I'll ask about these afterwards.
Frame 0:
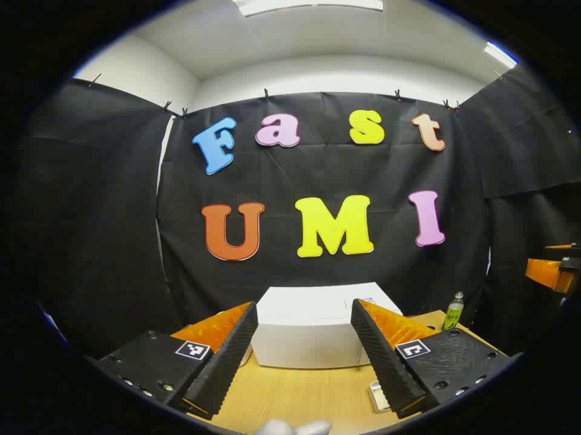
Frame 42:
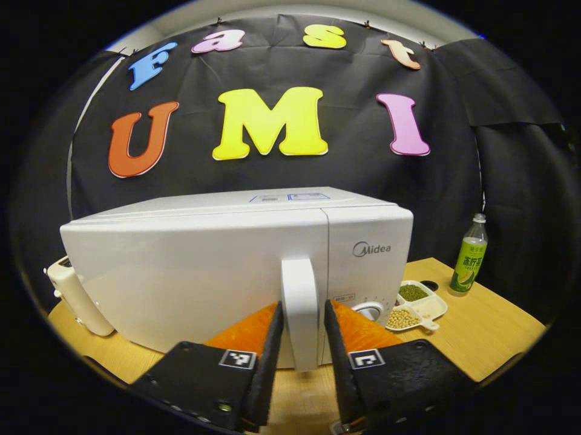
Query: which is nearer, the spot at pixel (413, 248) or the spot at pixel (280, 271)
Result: Of the spot at pixel (413, 248) and the spot at pixel (280, 271), the camera is closer to the spot at pixel (280, 271).
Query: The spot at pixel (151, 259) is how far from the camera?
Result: The distance from the camera to the spot at pixel (151, 259) is 133mm.
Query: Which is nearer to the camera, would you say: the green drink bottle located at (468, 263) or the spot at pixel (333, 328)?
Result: For the green drink bottle located at (468, 263) versus the spot at pixel (333, 328), closer to the camera is the spot at pixel (333, 328).
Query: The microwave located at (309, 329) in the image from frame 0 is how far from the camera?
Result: From the lens, the microwave located at (309, 329) in the image from frame 0 is about 406mm away.
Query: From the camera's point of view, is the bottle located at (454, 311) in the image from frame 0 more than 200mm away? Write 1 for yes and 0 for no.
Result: 1
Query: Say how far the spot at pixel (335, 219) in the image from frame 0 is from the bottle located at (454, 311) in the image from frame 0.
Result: From the spot at pixel (335, 219) in the image from frame 0 to the bottle located at (454, 311) in the image from frame 0 it is 689mm.
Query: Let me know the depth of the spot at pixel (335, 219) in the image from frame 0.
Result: The spot at pixel (335, 219) in the image from frame 0 sits 867mm from the camera.
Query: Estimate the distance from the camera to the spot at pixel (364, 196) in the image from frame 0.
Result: In camera coordinates, the spot at pixel (364, 196) in the image from frame 0 has a depth of 862mm.
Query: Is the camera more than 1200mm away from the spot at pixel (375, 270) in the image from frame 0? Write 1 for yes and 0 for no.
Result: 0
